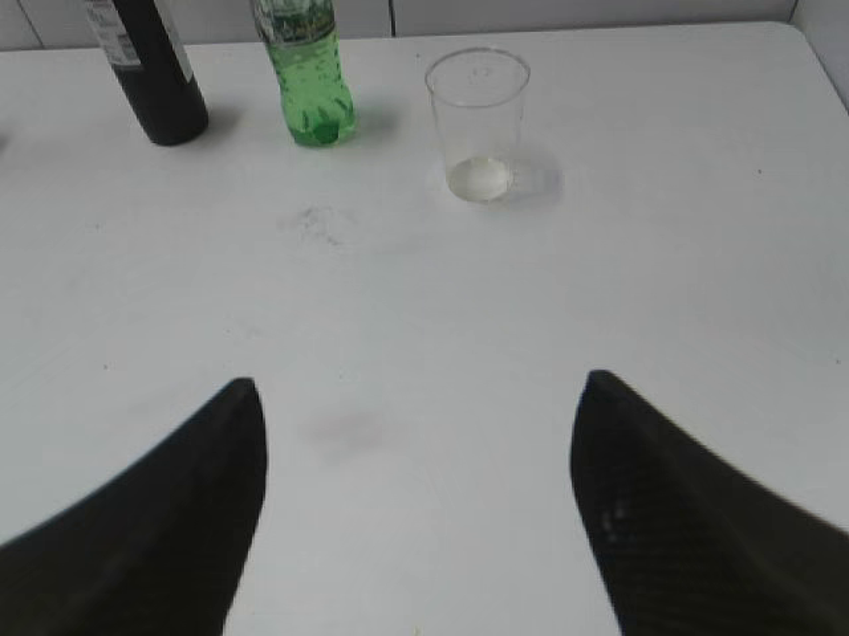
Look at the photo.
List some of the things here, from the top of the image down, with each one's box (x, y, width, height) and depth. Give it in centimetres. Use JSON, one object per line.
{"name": "green bottle", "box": [252, 0, 104, 146], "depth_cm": 48.7}
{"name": "black bottle", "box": [82, 0, 126, 146], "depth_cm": 51.7}
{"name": "clear glass cup", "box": [426, 48, 105, 155], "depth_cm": 49.3}

